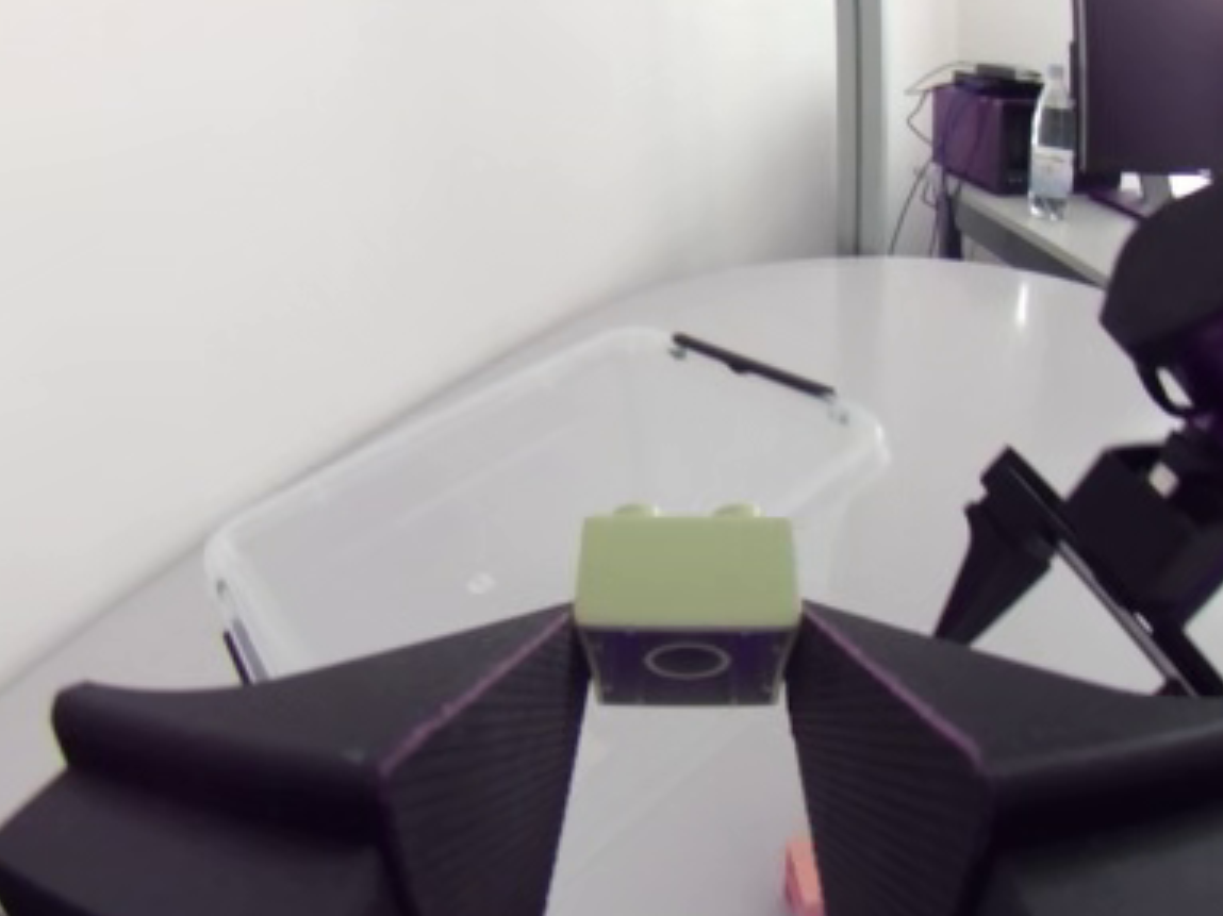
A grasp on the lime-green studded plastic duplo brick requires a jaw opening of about 0.029 m.
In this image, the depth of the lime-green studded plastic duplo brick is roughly 0.093 m.
